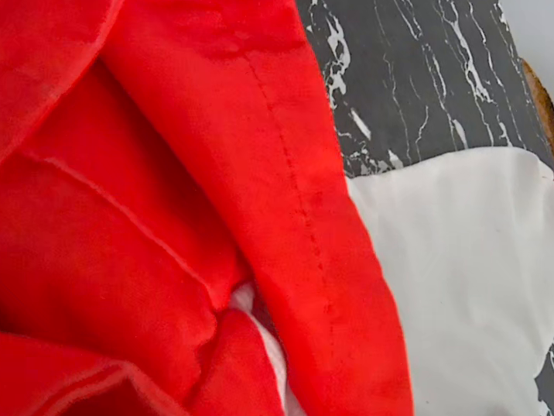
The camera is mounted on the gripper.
Q: Is the point at (324,27) set back farther from the camera than the point at (439,86)?
A: No
Q: What's the depth of the point at (493,328) in this frame in inches? Roughly is fine. Digits only.
A: 13
Q: Guess how far the point at (458,286) is from the lens. Use inches. Roughly is fine. Digits only.
A: 12
Q: what depth is the point at (488,240) at
Use inches. Roughly is fine. Digits only.
A: 13
Q: Report the depth value at the point at (380,101). Use inches. Roughly is fine. Digits only.
A: 12
